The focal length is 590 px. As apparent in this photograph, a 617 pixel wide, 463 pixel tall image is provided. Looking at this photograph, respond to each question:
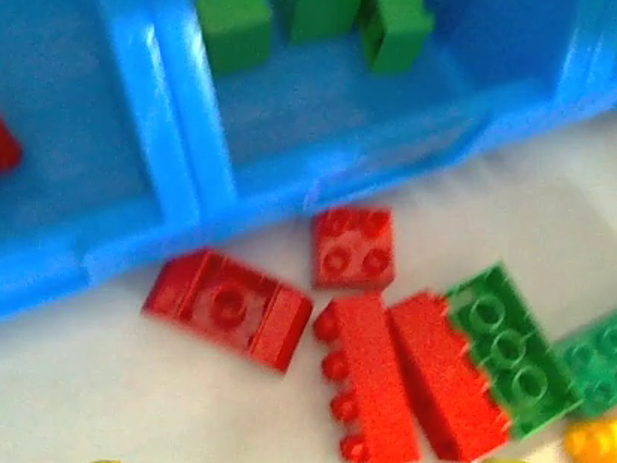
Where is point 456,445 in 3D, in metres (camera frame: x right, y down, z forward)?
(0.053, 0.077, 0.209)

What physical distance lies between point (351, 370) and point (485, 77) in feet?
0.48

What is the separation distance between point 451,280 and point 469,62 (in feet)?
0.33

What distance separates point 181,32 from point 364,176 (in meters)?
0.10

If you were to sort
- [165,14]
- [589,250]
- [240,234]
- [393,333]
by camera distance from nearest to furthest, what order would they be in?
[165,14] → [393,333] → [240,234] → [589,250]

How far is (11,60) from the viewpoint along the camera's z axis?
0.857ft

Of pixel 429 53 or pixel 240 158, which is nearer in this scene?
pixel 240 158

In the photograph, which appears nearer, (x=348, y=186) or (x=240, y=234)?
(x=348, y=186)

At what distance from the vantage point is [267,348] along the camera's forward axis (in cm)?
22.0

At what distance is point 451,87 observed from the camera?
286mm

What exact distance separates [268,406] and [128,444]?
56 mm

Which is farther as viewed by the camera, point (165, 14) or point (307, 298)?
point (307, 298)

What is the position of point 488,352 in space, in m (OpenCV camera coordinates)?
(0.071, 0.048, 0.232)

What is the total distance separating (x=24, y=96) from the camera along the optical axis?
0.26m

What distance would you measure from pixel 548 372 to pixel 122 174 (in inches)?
7.61

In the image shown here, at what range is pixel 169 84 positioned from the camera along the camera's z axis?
164 millimetres

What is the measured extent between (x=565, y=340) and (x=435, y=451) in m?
0.07

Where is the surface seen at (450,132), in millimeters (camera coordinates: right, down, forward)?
(54, -37, 228)

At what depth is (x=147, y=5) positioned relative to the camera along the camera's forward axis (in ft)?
0.50

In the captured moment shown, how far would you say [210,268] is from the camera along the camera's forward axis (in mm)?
227

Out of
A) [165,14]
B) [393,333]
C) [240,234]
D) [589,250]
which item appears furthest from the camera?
[589,250]

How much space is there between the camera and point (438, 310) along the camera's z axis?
0.22 metres

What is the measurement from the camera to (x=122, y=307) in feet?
0.78
